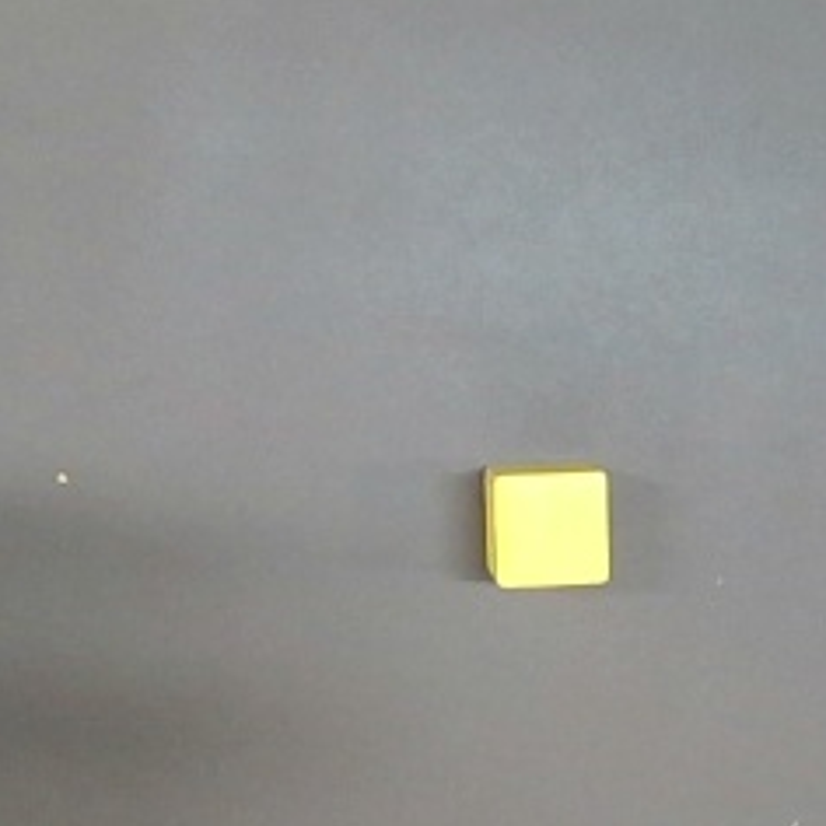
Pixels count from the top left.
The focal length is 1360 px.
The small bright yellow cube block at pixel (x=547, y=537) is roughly 5.1 centimetres across.
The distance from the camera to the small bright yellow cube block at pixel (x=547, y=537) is 58.6 centimetres.
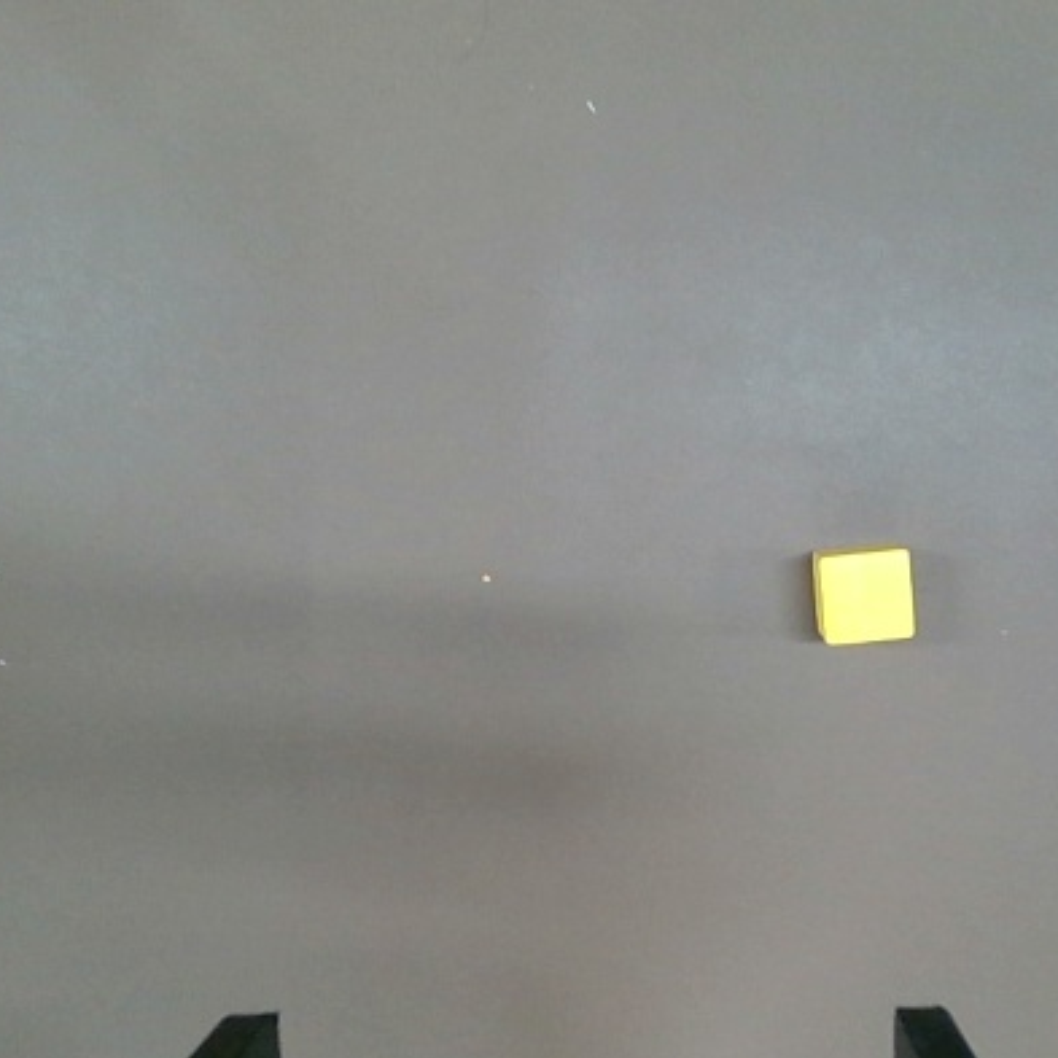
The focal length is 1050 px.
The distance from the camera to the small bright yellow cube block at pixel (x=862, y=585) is 57.0 centimetres.
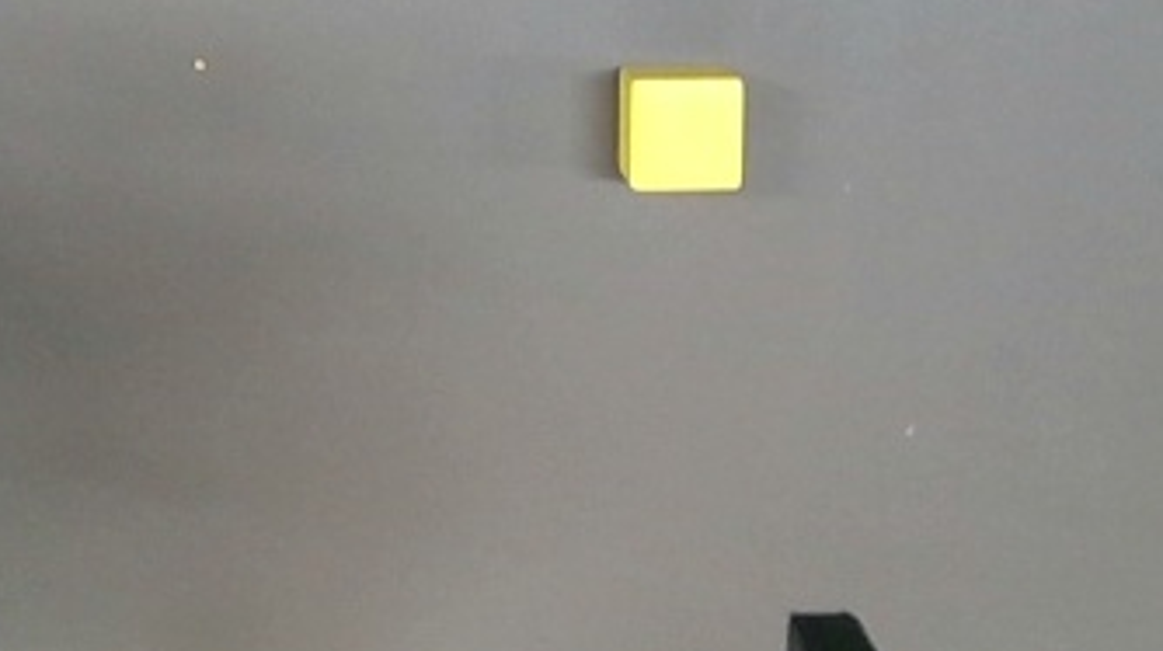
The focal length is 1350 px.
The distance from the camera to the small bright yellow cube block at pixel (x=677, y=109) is 58.4 centimetres.
